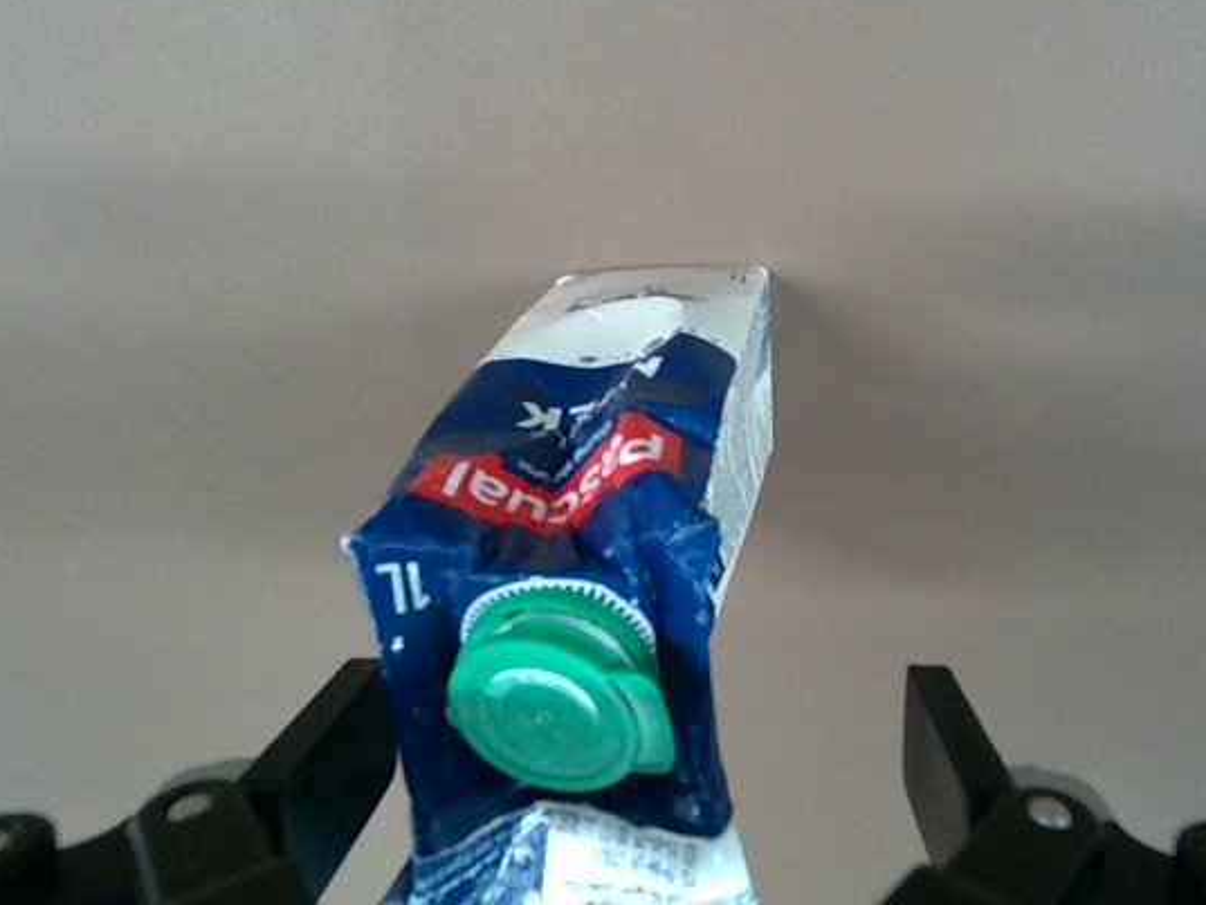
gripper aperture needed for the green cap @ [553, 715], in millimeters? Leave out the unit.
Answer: 33
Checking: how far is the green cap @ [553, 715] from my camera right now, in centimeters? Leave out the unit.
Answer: 12.6
